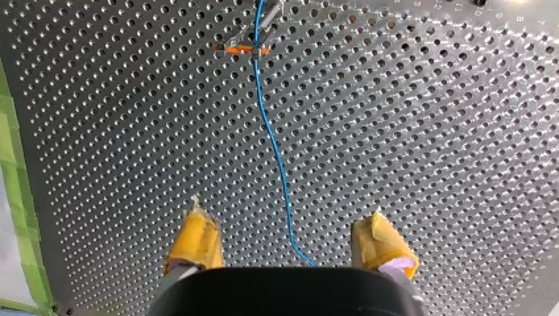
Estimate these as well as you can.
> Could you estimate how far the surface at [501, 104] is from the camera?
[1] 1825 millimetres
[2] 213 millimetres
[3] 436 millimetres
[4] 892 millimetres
3
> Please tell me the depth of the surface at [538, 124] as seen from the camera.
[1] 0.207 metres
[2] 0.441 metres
2
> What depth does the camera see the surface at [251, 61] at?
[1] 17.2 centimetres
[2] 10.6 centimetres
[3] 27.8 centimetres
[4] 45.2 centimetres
4
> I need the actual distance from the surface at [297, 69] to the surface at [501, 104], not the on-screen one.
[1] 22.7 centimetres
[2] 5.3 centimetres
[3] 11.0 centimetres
1
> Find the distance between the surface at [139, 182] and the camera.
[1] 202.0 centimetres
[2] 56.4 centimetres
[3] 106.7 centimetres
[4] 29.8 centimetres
2
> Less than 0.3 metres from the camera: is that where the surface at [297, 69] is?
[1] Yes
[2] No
2
